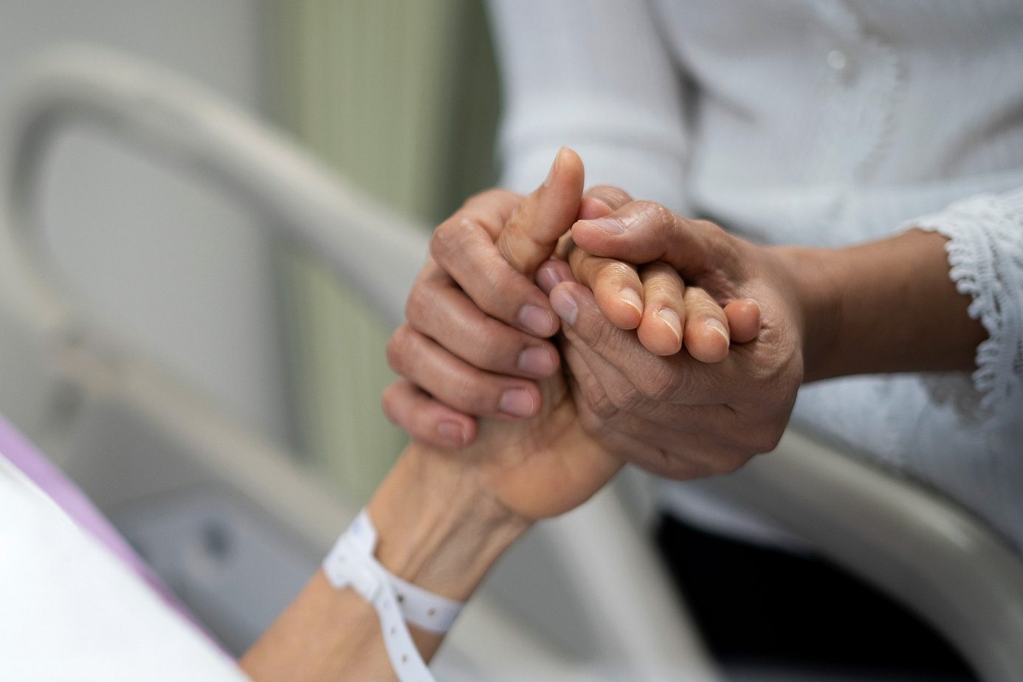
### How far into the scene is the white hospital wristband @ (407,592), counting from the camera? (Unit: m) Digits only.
0.530

